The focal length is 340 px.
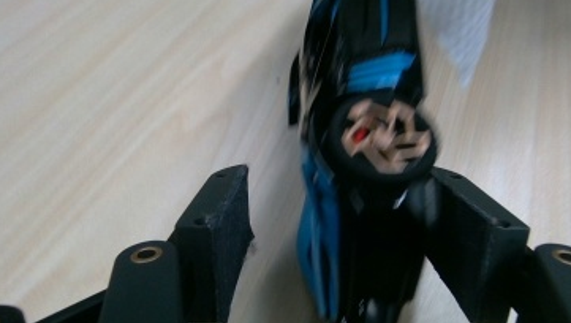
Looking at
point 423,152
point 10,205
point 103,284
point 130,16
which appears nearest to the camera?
point 423,152

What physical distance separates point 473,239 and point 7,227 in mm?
160

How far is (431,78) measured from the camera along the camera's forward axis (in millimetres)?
164

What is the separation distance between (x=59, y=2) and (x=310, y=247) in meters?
0.232

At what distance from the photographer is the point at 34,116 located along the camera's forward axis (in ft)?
0.549

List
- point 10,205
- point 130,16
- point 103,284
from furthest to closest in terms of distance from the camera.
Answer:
point 130,16 → point 10,205 → point 103,284

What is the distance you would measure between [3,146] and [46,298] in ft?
0.260

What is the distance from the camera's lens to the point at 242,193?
0.308 ft

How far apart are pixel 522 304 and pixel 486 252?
1.1 centimetres

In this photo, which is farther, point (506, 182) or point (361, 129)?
point (506, 182)

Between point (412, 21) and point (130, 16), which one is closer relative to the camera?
point (412, 21)

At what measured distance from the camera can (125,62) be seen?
0.185m

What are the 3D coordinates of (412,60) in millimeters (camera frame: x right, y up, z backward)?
(25, 20, -68)

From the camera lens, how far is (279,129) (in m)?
0.153

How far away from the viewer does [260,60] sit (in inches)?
7.04

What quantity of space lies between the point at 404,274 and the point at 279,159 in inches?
3.23

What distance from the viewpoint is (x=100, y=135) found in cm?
15.8

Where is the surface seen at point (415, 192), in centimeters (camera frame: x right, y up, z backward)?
(2.4, -0.6, -6.3)

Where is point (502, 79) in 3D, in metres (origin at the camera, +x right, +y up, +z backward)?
(0.105, 0.039, -0.160)

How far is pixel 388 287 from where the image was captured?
0.234 feet

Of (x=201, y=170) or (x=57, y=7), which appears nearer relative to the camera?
(x=201, y=170)

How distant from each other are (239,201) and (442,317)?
75 mm

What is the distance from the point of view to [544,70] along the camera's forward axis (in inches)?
6.37
